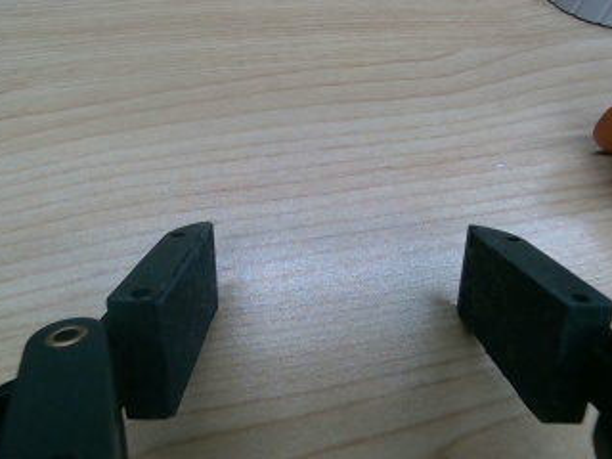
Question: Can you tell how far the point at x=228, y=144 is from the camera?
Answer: The distance between the camera and the point at x=228, y=144 comes out to 13.1 cm.

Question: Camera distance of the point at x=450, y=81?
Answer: The z-distance from the camera to the point at x=450, y=81 is 14.9 cm.

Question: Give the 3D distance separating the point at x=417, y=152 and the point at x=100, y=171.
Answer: A straight line from the point at x=417, y=152 to the point at x=100, y=171 would be 9.8 cm long.

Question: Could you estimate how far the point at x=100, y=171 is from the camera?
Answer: In this image, the depth of the point at x=100, y=171 is roughly 12.3 cm.

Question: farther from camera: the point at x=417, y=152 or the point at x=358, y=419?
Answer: Of the pair the point at x=417, y=152 and the point at x=358, y=419, the one farther out is the point at x=417, y=152.

